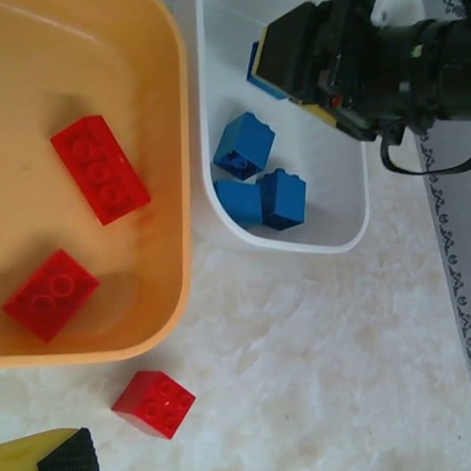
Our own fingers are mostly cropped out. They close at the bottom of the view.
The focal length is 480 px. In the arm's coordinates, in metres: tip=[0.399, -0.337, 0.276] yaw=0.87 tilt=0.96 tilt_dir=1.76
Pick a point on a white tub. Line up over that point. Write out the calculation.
White tub: pixel (359, 233)
Going straight down, the gripper lands at: (5, 414)
Error right in the image ~ 0.230 m
Error up in the image ~ 0.144 m
Image right, in the arm's axes = (cos(yaw), sin(yaw)) = (cos(0.87), sin(0.87)) = (0.645, 0.764)
Image up, in the arm's axes = (-sin(yaw), cos(yaw)) = (-0.764, 0.645)
Move = error right * image right + error up * image up = 0.230 * (0.645, 0.764) + 0.144 * (-0.764, 0.645) = (0.038, 0.269) m
Goal = tip + move = (0.399, -0.337) + (0.038, 0.269) = (0.437, -0.068) m
Length of the move = sqrt(0.038**2 + 0.269**2) = 0.272 m
Lined up already (within 0.02 m)? 0.272 >= 0.02, so no
